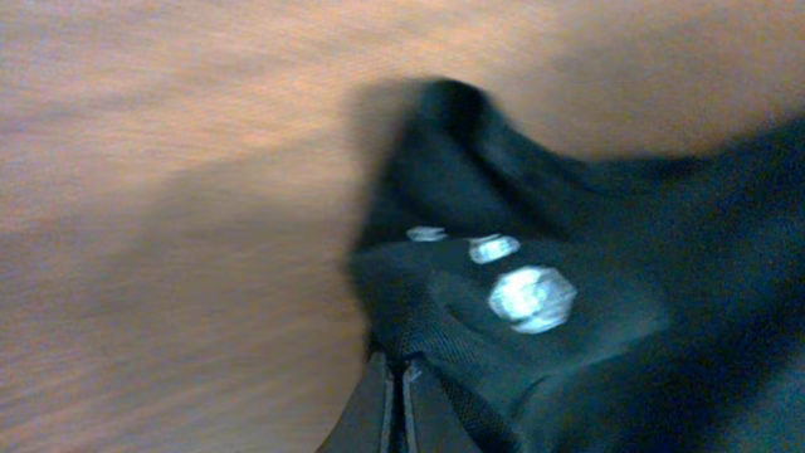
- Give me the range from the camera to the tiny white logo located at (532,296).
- 16.5 centimeters.
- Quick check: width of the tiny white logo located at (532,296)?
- 3.3 centimeters.
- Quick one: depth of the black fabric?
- 18.2 centimeters.
